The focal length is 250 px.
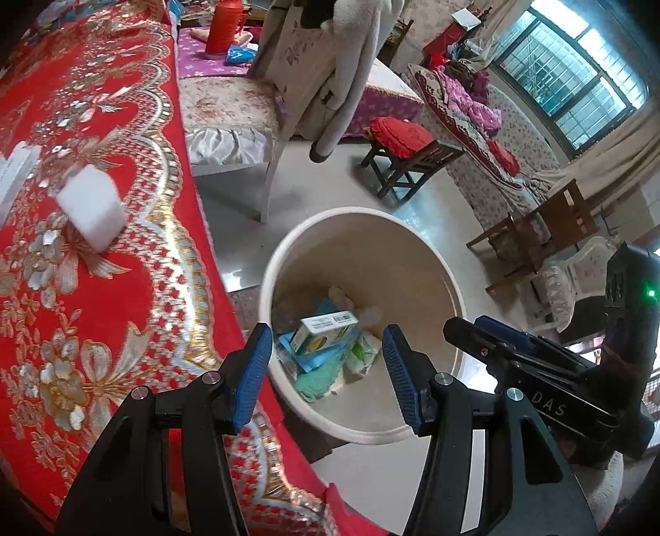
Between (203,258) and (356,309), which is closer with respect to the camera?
(203,258)

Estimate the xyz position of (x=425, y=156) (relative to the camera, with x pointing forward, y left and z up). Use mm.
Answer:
(1056, -466, 538)

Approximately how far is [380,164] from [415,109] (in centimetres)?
50.4

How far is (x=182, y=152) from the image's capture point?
0.639ft

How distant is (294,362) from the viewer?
399 millimetres

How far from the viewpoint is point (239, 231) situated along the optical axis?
3.250 ft

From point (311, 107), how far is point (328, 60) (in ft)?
0.531

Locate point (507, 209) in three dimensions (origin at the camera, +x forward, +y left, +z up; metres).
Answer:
(1.519, -1.363, 0.454)

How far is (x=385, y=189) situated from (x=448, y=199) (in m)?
0.732

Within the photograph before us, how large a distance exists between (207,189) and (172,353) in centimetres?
105.5

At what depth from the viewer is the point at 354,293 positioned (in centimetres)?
46.0

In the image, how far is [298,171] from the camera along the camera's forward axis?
1238mm

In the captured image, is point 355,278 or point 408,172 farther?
point 408,172

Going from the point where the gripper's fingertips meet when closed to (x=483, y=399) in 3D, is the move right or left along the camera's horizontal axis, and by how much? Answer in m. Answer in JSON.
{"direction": "right", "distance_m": 0.055}

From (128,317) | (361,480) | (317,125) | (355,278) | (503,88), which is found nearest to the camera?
(128,317)

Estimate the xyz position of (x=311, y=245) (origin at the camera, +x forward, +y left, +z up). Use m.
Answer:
(0.304, 0.018, 0.029)

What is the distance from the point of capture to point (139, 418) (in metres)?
0.051

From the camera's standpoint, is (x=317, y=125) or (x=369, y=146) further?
(x=369, y=146)

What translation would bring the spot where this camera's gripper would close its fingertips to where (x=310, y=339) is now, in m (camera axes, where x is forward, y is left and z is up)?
(0.236, 0.023, -0.069)

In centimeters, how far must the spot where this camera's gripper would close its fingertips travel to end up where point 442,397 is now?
7.3

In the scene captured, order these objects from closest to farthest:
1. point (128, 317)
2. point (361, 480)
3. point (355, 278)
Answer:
point (128, 317) → point (355, 278) → point (361, 480)

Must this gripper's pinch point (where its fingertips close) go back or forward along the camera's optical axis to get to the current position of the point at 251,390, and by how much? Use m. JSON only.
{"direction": "back", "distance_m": 0.047}

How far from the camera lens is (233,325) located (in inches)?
6.66

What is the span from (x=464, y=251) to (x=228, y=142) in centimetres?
156.3

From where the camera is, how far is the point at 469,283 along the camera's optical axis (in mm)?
1452

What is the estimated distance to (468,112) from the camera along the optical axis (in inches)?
66.35

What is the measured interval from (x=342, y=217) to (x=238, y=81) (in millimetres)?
779
